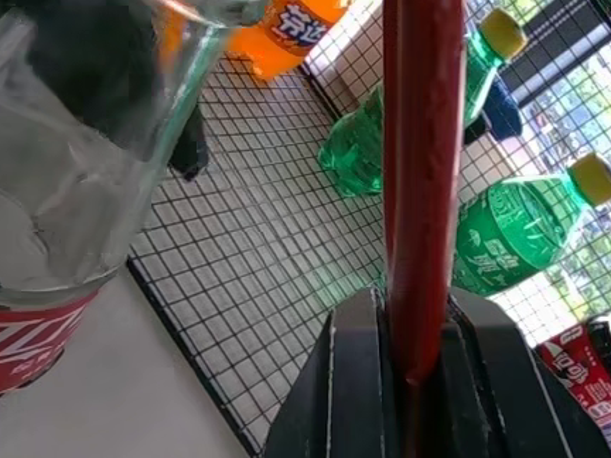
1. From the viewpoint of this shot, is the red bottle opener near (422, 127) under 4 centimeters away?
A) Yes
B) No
B)
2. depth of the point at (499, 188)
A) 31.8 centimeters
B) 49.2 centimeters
A)
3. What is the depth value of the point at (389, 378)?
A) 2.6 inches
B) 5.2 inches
A)
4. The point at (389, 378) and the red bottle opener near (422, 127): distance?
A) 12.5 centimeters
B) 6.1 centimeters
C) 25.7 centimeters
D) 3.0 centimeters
D)
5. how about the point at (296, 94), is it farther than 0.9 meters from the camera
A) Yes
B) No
B)
